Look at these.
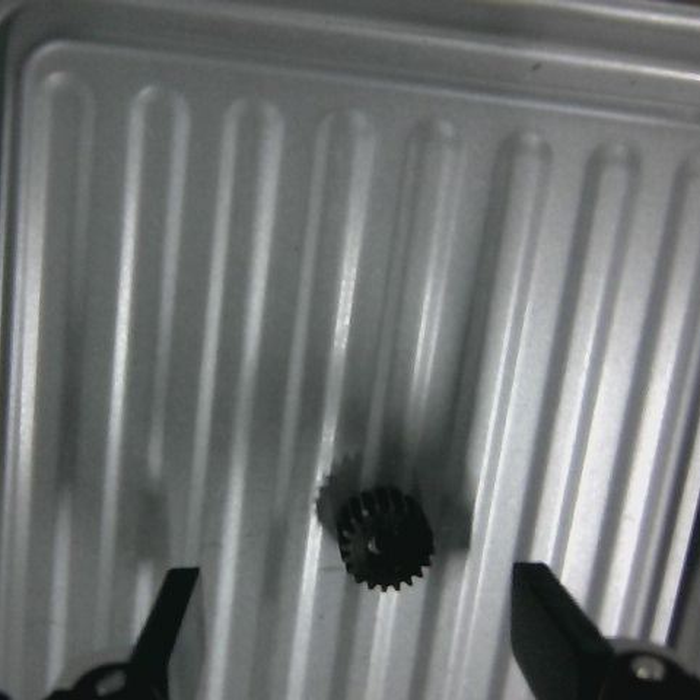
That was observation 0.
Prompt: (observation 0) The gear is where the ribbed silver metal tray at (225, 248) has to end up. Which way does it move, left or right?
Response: right

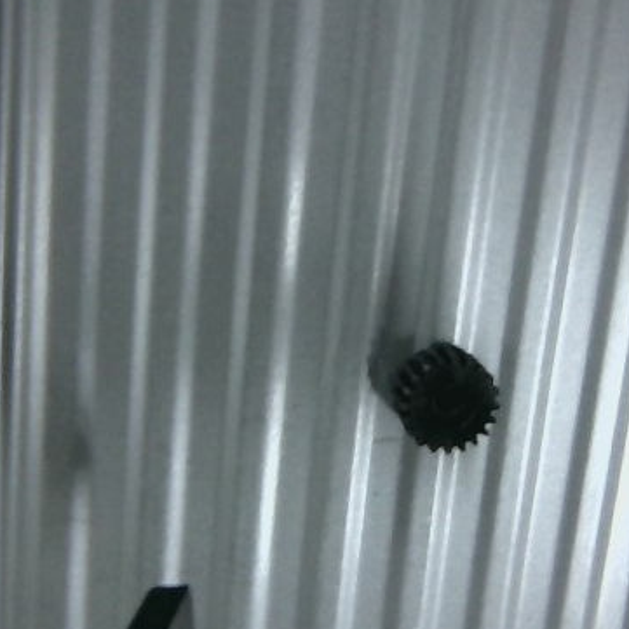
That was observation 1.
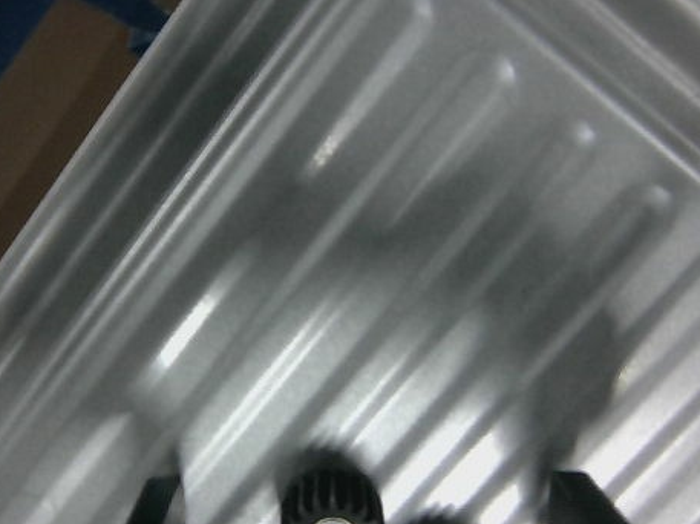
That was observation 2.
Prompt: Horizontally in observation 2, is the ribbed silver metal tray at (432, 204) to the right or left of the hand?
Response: right

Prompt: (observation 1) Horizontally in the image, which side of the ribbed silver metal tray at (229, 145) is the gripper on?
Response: right

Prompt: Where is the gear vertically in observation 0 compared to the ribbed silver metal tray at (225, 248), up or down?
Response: down

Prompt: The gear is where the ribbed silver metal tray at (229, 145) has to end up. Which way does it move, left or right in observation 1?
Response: right

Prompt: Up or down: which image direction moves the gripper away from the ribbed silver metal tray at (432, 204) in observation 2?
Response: down

